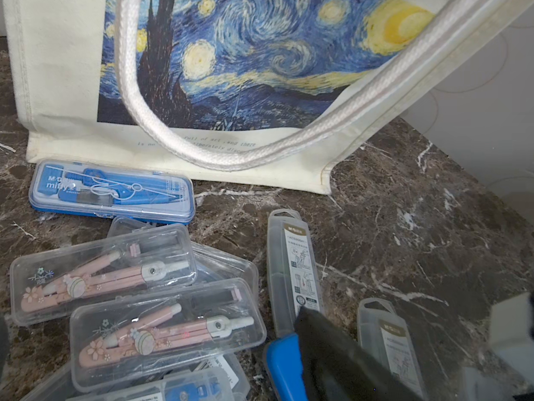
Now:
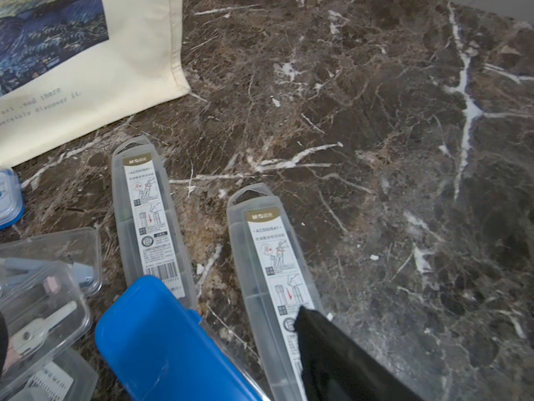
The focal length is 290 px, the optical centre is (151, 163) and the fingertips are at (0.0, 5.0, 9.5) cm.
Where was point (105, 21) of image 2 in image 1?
[316, 118]
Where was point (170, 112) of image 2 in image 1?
[311, 201]
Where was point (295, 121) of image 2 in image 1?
[411, 264]
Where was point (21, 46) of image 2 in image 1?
[259, 106]
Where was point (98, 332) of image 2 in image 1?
[273, 354]
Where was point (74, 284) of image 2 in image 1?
[252, 304]
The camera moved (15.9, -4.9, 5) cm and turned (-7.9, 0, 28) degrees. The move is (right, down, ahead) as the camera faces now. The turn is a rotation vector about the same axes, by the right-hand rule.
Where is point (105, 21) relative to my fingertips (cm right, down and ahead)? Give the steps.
Same point in image 1: (316, 118)
Lens distortion: small
With the camera's turn undone = (316, 118) rotated by (7.9, 0, -28) degrees = (272, 0)
Disparity in x = 272 - 105 = 167 px
Pixels from centre = 272 - 151 = 121 px
Depth = (focal length · move right - pixels from centre · move ahead) / disparity = (290 · 15.9 - 121 · 5) / 167 = (4611 - 605) / 167 = 4006 / 167 = 24.0 cm
Right of the camera ≈ -3.7 cm
Down from the camera ≈ -11.0 cm
From the fingertips = (right, down, depth) - fingertips = (-3.7, -11.0, 24.0) - (0.0, 5.0, 9.5) = (-3.7, -16.0, 14.5) cm
If I closed now, would that point be between the fingertips? no
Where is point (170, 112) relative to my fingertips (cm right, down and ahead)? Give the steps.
Same point in image 1: (311, 201)
Lens distortion: small
With the camera's turn undone = (311, 201) rotated by (7.9, 0, -28) degrees = (302, 82)
Disparity in x = 302 - 170 = 132 px
Pixels from centre = 302 - 151 = 151 px
Depth = (focal length · move right - pixels from centre · move ahead) / disparity = (290 · 15.9 - 151 · 5) / 132 = (4611 - 755) / 132 = 3856 / 132 = 29.2 cm
Right of the camera ≈ 1.9 cm
Down from the camera ≈ -4.8 cm
From the fingertips = (right, down, depth) - fingertips = (1.9, -4.8, 29.2) - (0.0, 5.0, 9.5) = (1.9, -9.8, 19.7) cm
If I closed now, would that point be between the fingertips? no
